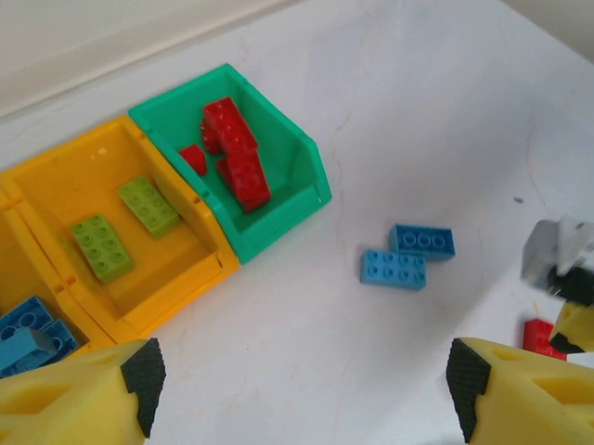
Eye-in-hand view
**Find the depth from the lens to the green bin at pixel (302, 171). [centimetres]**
38.6 cm

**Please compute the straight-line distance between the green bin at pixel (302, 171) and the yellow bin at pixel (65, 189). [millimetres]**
233 mm

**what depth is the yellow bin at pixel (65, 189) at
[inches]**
13.8 in

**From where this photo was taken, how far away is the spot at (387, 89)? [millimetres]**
512 mm

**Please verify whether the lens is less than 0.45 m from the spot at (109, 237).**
yes

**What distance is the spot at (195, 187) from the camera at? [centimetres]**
31.7 cm

